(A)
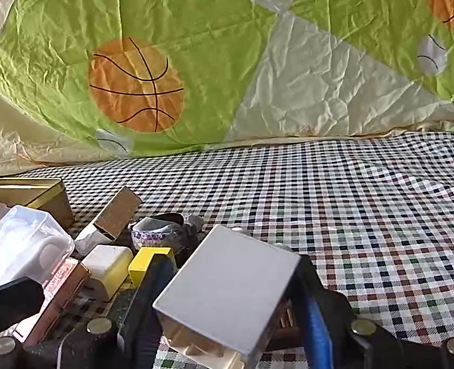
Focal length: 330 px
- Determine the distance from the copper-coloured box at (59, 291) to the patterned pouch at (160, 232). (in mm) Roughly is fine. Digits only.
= 92
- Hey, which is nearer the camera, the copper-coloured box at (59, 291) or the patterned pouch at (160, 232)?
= copper-coloured box
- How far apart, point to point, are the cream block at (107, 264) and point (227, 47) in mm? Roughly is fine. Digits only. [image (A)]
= 354
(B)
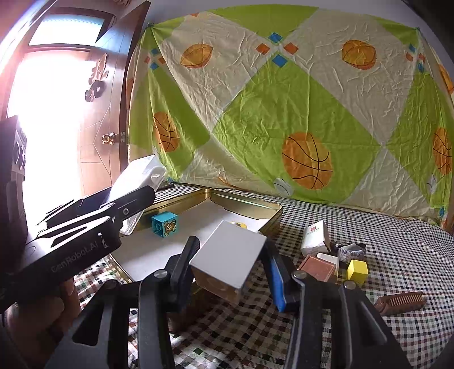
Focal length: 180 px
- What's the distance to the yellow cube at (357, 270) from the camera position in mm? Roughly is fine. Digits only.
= 163
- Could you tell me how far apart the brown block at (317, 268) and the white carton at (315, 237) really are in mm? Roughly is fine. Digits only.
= 84
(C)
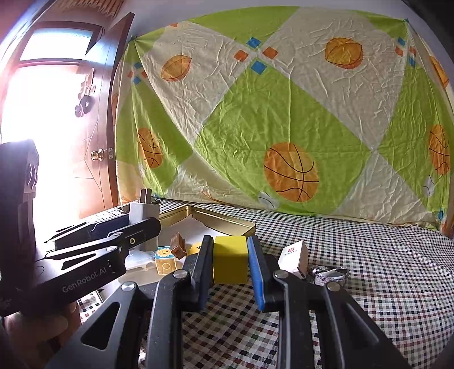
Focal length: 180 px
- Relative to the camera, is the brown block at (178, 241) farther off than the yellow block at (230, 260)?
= Yes.
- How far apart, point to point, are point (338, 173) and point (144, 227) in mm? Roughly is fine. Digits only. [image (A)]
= 249
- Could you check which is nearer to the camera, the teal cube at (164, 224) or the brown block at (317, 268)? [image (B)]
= brown block
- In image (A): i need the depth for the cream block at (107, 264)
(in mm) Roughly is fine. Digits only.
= 235
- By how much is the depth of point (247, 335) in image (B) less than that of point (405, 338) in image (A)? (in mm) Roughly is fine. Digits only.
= 32
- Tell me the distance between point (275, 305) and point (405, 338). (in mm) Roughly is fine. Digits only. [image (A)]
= 127
